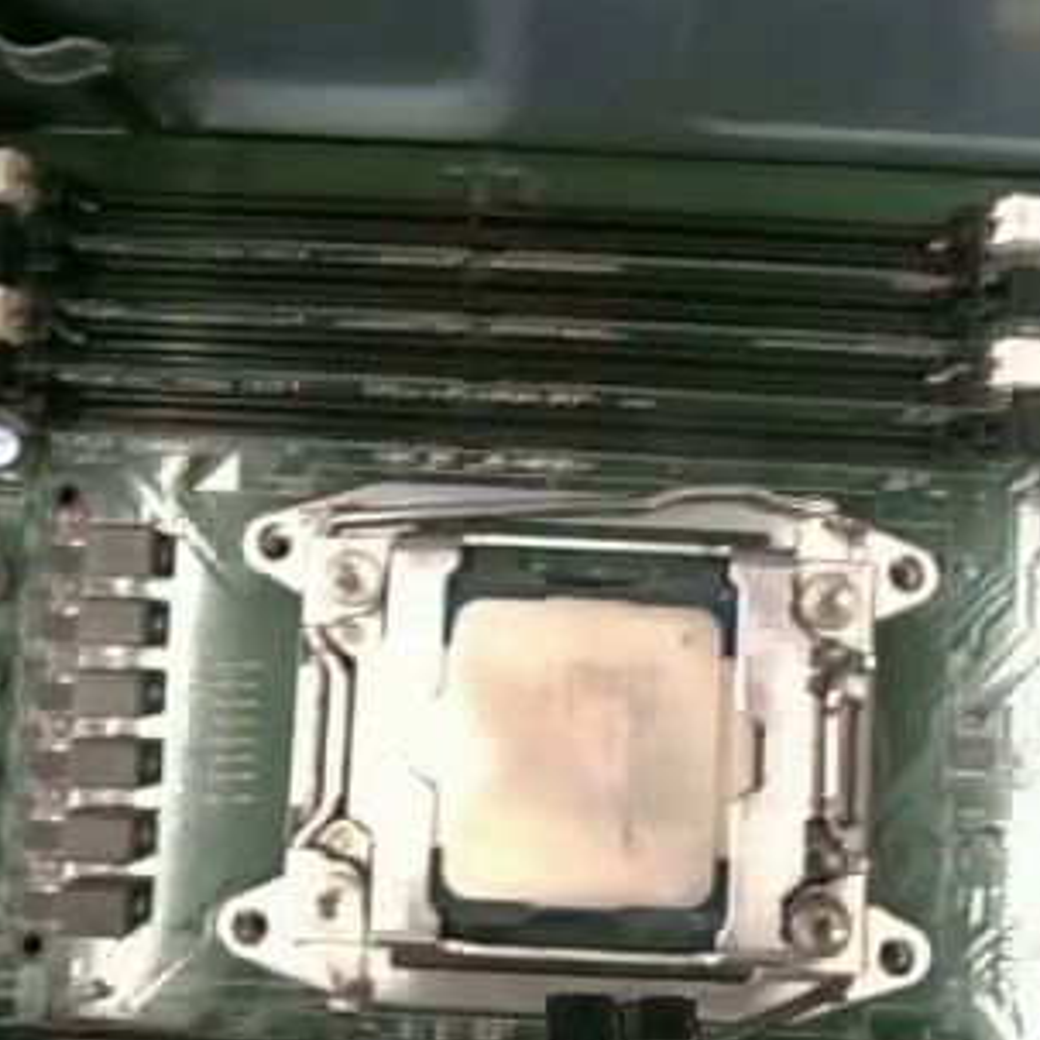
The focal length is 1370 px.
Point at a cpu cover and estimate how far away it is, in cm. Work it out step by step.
Pixel: (852, 729)
Endpoints: (297, 742), (870, 756)
Apparent size = sqrt((870 - 297)^2 + (756 - 742)^2) = 573 px
Real size ≈ 8.2 cm
Depth = focal length * real size / apparent size = 1370 * 8.2 / 573 = 19.6 cm
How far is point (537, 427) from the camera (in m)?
0.204
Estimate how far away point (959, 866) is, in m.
0.199
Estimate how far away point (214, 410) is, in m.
0.205
